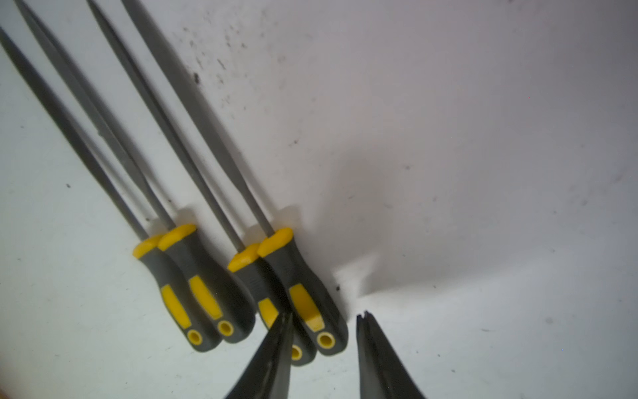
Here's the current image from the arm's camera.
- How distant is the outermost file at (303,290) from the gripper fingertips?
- 1.6 centimetres
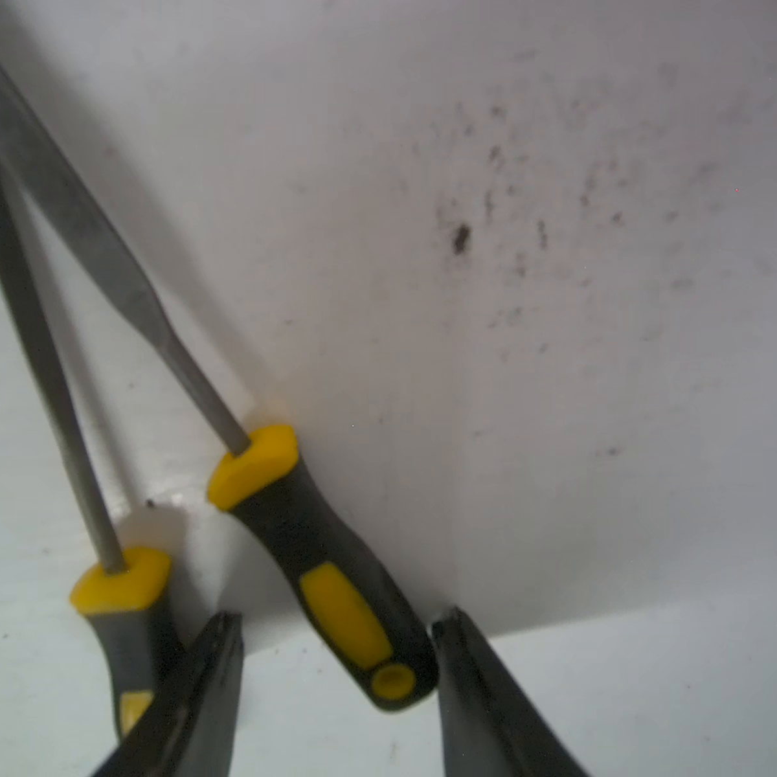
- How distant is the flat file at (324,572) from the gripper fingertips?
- 2.4 centimetres
